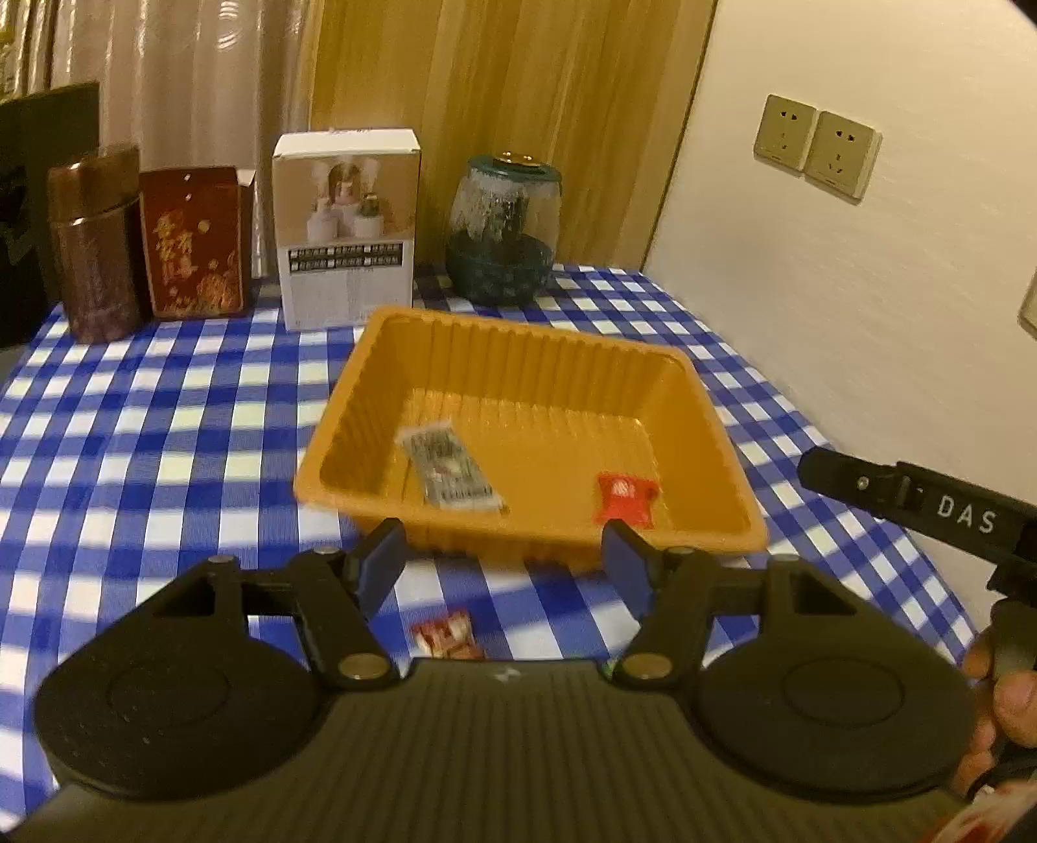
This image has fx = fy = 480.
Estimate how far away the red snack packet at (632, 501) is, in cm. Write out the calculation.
True size ≈ 3.9 cm
Edge pixels: (600, 496), (653, 505)
Size in pixels = √((653 − 600)² + (505 − 496)²) = 54 px
Distance from the camera = focal length × true size ÷ size in pixels = 480 × 3.9 ÷ 54 = 34.7 cm
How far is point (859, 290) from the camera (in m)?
0.405
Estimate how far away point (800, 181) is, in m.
0.447
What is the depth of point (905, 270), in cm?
34.7
